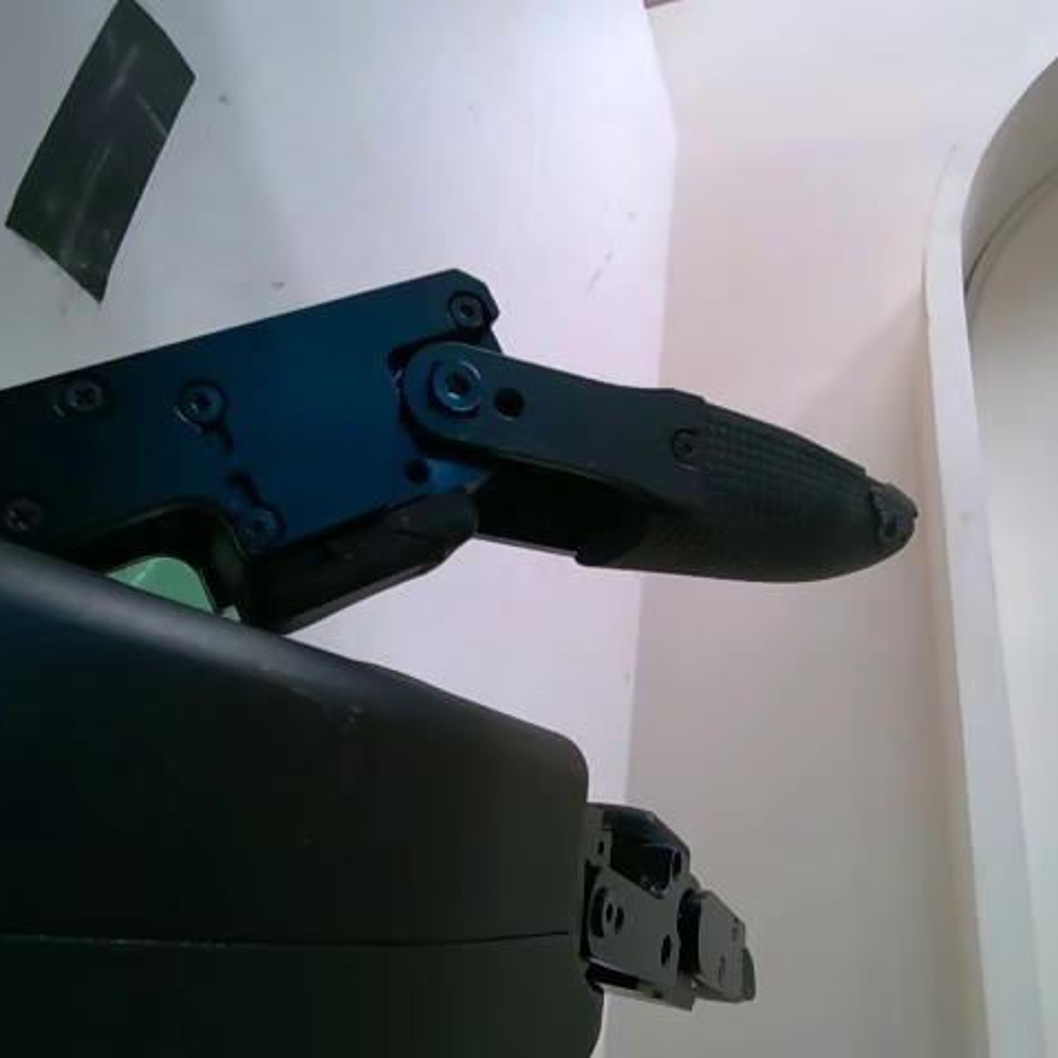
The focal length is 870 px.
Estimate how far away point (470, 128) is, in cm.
45.1
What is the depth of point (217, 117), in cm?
26.7
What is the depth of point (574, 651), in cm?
57.2
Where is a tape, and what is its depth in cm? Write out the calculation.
Position in the image: (100, 144)
Edge pixels: (52, 124), (154, 166)
Span in pixels = sqrt((154 - 52)**2 + (166 - 124)**2) = 110 px
Physical span ~ 2.9 cm
Depth = focal length * physical span / span in pixels = 870 * 2.9 / 110 = 22.9 cm
